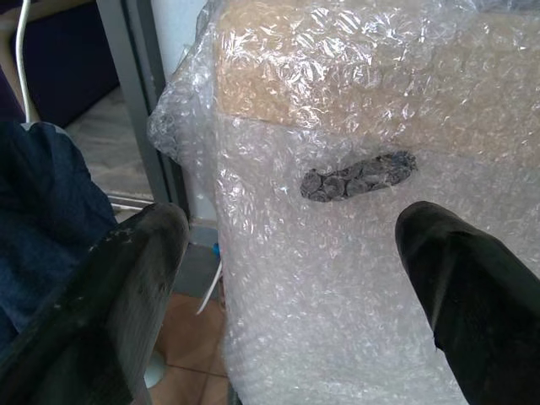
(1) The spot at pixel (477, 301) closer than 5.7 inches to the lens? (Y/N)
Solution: Y
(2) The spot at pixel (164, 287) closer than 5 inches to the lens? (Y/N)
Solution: Y
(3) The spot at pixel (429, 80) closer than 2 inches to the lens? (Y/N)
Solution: N
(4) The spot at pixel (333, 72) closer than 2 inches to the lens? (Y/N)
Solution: N
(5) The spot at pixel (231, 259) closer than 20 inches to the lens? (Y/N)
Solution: Y
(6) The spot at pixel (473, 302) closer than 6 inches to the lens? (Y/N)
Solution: Y
